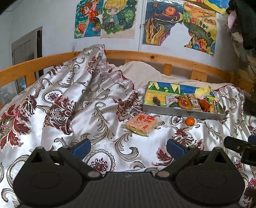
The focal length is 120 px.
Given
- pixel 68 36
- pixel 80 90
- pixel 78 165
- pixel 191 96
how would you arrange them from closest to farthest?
pixel 78 165 < pixel 80 90 < pixel 191 96 < pixel 68 36

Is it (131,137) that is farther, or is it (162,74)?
(162,74)

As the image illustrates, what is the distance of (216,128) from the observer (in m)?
0.33

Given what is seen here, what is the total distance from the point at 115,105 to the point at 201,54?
71.4cm

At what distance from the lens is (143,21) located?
63.1cm

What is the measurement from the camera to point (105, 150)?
0.817ft

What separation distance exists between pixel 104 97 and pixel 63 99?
0.478 ft

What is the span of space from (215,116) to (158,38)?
60.4cm

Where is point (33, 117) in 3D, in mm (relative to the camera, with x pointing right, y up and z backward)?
(-230, -15, -216)

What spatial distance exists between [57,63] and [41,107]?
1.131ft

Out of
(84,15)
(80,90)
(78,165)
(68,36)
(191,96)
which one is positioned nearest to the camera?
(78,165)

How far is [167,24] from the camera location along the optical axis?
0.61 m

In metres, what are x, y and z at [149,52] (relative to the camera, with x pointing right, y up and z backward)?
(0.130, 0.377, -0.687)

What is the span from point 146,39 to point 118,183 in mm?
834

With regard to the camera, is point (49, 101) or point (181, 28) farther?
point (181, 28)

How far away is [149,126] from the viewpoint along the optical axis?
334 millimetres

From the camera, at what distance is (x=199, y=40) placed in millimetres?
601

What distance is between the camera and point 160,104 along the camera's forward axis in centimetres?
48.4

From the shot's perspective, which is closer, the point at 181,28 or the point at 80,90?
the point at 80,90

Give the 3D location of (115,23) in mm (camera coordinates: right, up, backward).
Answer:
(-95, 621, -670)

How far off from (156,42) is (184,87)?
36.6 centimetres

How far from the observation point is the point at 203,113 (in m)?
0.39

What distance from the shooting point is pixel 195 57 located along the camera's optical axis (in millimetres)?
667
